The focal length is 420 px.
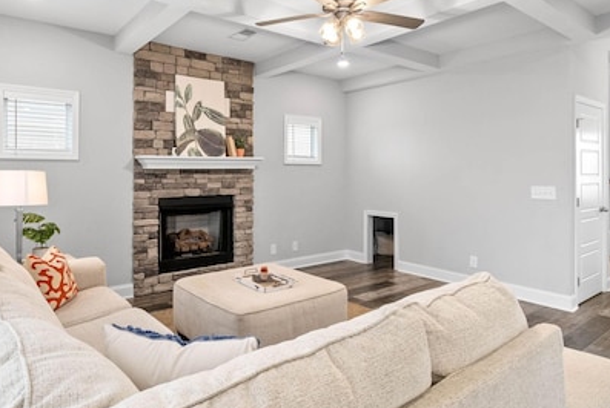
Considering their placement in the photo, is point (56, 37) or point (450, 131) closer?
point (56, 37)

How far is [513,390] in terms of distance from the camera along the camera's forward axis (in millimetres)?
1228

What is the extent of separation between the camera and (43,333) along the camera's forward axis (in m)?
0.97

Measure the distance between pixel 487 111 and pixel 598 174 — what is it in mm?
1331

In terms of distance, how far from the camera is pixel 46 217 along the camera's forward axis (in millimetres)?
3807

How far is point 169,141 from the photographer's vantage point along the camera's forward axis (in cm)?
459

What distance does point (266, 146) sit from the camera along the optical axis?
5.48 m

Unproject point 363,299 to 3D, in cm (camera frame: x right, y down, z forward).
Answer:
(59, 97, 448)

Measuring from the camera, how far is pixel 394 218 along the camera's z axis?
5.87m

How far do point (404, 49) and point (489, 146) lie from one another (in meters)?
1.44

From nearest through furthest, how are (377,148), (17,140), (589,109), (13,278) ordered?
(13,278), (17,140), (589,109), (377,148)

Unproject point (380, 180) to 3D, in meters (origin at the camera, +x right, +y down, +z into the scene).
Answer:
(1.04, -0.35, 5.99)

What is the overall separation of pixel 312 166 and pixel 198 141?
6.04 ft

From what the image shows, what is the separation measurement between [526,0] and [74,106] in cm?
396

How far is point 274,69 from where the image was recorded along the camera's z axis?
4.98 metres

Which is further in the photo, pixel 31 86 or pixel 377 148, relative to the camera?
pixel 377 148

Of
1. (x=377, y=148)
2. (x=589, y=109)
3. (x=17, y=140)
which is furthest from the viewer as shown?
(x=377, y=148)

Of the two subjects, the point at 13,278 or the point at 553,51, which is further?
the point at 553,51

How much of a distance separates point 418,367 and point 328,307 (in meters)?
1.92

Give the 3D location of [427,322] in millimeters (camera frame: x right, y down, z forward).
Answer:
(336, 324, 1218)

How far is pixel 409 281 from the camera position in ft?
17.1

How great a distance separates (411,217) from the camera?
18.5 ft

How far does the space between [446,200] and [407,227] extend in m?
0.67
